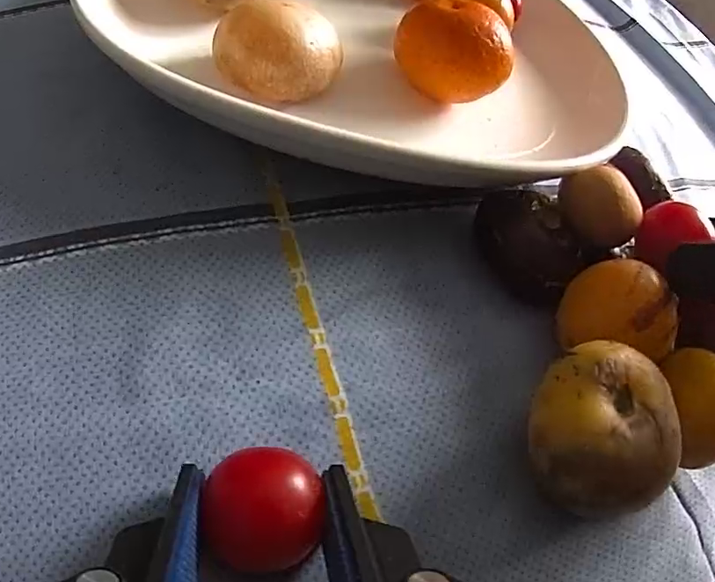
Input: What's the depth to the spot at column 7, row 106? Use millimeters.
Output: About 173 mm
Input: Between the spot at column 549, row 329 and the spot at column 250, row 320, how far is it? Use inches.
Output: About 3.9 in
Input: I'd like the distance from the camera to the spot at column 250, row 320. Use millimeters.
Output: About 149 mm
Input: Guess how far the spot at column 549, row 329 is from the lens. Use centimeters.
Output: About 17.5 cm
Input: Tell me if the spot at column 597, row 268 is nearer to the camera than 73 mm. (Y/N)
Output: N
